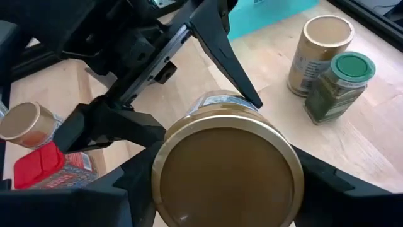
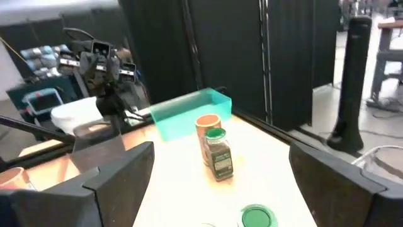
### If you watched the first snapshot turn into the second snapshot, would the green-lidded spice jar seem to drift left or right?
Left

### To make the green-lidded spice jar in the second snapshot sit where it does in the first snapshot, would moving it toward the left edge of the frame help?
No

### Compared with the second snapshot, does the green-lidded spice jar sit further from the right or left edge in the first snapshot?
Left

